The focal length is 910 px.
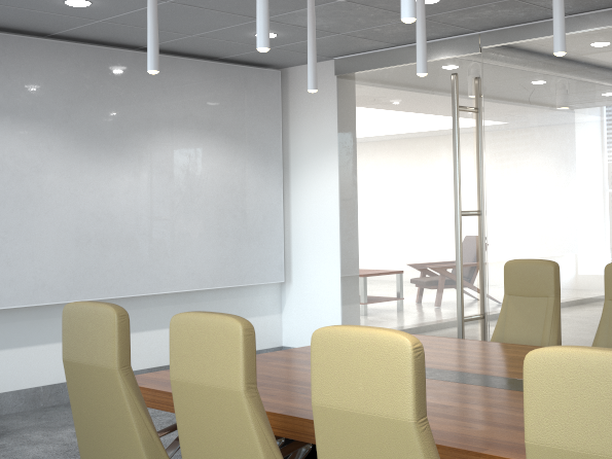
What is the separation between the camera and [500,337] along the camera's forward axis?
6465 mm

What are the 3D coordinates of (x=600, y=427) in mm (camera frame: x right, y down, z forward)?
(732, 493, 2253)

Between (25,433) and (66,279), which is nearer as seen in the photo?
(25,433)

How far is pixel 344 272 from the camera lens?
10168 mm

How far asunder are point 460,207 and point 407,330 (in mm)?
1540

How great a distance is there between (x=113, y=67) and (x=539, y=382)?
7.49 m

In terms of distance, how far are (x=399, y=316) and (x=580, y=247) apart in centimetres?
228

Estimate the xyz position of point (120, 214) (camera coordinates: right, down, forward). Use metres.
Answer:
(-1.82, -0.15, 9.21)

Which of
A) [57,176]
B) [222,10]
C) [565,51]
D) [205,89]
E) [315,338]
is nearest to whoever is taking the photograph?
[315,338]

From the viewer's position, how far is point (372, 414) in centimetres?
281

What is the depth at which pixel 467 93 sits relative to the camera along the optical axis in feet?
29.1

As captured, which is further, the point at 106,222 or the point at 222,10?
the point at 106,222

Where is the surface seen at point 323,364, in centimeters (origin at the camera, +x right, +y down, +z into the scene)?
(6, 43, 296)

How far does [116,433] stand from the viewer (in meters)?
3.97

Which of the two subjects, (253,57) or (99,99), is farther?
(253,57)

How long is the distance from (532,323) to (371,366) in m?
3.78

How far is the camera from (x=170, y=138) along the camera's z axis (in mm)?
9609

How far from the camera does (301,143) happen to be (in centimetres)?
1066

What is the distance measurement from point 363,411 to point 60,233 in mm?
6448

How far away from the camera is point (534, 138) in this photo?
833cm

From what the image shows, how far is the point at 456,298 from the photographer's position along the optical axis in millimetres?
9054

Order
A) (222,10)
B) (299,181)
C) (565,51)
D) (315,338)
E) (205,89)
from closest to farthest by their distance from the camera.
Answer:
(315,338)
(565,51)
(222,10)
(205,89)
(299,181)

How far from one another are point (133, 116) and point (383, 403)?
23.0 ft
